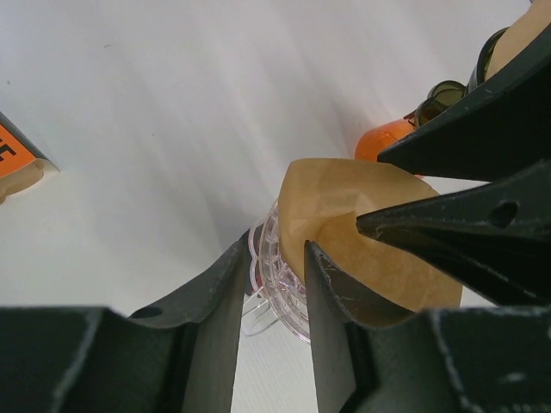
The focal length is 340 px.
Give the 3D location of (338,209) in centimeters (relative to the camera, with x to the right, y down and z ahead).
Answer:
(3.2, 0.0, 17.7)

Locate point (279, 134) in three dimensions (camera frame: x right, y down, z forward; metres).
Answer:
(0.001, -0.091, 0.411)

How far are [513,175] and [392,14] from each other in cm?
48.2

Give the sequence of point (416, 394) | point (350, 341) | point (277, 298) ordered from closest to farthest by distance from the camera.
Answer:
point (416, 394)
point (350, 341)
point (277, 298)

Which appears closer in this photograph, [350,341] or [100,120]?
[350,341]

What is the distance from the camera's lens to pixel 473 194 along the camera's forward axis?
11.0cm

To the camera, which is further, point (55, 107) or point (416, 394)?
point (55, 107)

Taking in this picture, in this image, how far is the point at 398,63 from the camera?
0.472m

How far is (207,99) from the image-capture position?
395 mm

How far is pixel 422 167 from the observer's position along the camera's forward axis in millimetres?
172

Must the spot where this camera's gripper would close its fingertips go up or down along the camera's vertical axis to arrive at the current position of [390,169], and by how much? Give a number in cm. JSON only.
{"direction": "up", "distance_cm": 3.8}

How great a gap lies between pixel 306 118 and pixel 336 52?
0.358ft

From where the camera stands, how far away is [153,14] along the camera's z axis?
0.395 m

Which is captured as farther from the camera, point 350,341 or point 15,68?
point 15,68

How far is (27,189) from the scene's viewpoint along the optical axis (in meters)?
0.334

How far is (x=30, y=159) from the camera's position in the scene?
29.1 centimetres

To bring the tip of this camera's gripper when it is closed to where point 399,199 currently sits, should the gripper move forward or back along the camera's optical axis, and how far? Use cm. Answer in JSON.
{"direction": "forward", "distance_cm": 3.0}

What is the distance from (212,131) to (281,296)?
0.263 m

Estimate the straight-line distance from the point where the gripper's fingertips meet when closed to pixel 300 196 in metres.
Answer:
0.027

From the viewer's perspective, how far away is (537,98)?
0.390 feet

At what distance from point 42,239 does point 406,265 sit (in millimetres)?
338

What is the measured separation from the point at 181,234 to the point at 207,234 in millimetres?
28

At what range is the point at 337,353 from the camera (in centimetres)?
8.0

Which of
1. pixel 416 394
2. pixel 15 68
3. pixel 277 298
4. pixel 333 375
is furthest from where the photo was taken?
pixel 15 68

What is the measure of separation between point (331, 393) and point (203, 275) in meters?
0.050

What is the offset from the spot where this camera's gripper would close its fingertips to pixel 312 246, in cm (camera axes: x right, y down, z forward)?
(1.6, -0.2, -1.1)

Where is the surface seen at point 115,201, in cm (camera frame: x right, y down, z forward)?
(-17.2, -0.8, 35.4)
